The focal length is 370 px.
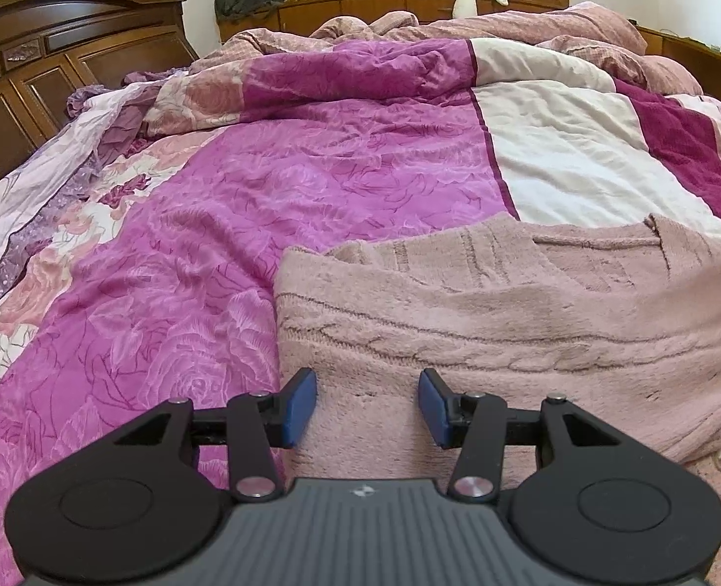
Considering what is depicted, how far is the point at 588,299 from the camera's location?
196 mm

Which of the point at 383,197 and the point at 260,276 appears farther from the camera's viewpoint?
the point at 383,197

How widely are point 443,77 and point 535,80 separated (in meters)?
0.16

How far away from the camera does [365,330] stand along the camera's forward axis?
18.3 centimetres

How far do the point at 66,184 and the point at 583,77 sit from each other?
0.90 m

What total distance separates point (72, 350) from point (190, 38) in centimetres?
211.9

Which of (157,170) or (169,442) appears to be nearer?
(169,442)

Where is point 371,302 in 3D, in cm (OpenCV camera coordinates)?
(0.6, 0.5, 20.1)

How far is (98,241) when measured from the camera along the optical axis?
1.063 feet

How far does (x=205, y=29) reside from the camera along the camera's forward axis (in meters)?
1.66

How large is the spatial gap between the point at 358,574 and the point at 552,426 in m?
0.06

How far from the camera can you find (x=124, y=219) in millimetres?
358

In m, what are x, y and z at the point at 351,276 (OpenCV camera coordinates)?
(-0.005, -0.010, 0.216)

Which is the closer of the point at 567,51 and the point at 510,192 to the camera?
the point at 510,192

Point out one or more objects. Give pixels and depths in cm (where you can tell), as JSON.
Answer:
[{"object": "cream panel", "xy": [578, 154], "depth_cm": 38.7}, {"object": "low wooden cabinet", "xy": [356, 11], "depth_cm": 172.2}, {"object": "dark wooden headboard", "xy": [36, 64]}, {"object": "dusty-pink knitted cardigan", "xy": [489, 317], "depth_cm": 19.4}]

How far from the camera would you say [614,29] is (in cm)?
66.5

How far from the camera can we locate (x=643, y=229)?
25.7 cm

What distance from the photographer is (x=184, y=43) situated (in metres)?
1.32
